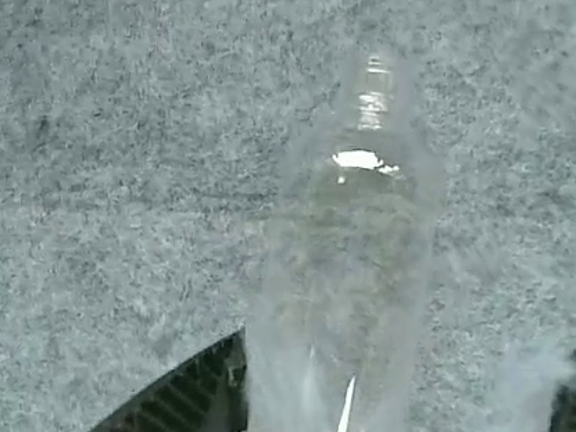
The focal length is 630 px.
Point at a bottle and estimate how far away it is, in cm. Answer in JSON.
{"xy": [333, 321], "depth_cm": 18.2}
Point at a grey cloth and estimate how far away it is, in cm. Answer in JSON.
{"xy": [65, 109], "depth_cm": 20.5}
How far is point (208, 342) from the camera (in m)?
0.191
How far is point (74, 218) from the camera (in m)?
0.203
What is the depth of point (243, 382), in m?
0.124
